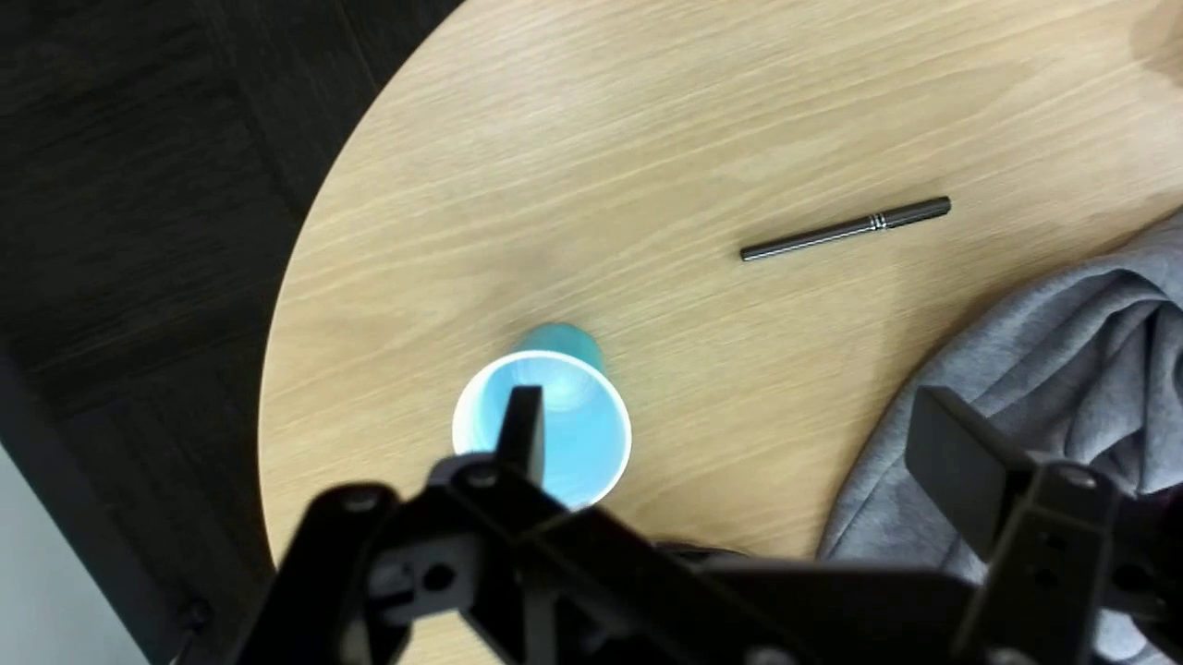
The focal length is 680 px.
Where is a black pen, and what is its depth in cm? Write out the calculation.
Location: (841, 229)
Endpoints: (740, 257), (950, 203)
Apparent span = √((950 − 740)² + (257 − 203)²) = 217 px
Physical span ≈ 13.7 cm
Depth = focal length × physical span ÷ apparent span = 680 × 13.7 ÷ 217 = 42.9 cm
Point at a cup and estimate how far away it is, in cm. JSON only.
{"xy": [587, 429], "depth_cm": 42.7}
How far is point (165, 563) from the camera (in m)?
1.43
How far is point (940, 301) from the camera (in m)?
0.46
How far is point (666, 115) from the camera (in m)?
0.43
